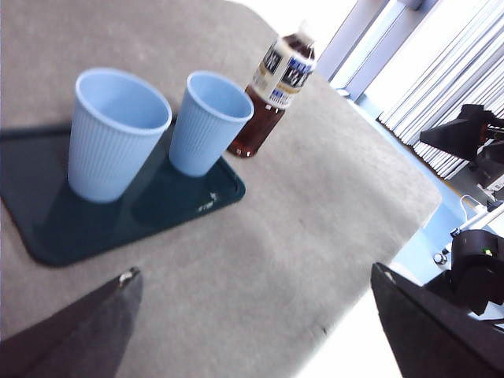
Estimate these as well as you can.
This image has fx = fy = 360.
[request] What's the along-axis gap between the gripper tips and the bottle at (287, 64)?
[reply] 14.7in
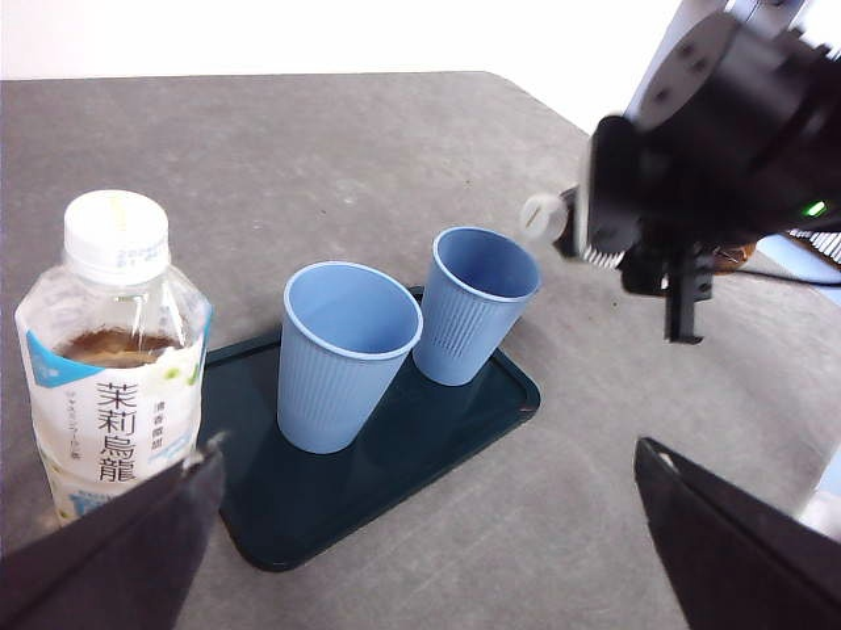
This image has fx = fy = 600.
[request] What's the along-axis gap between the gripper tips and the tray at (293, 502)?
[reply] 7.9in
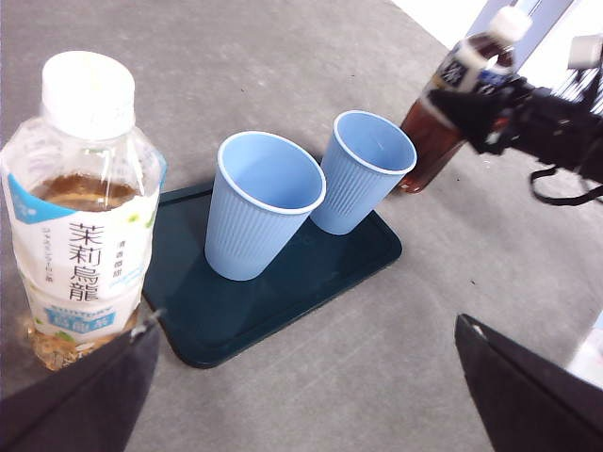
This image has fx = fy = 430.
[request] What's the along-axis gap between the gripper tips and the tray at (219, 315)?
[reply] 7.7in
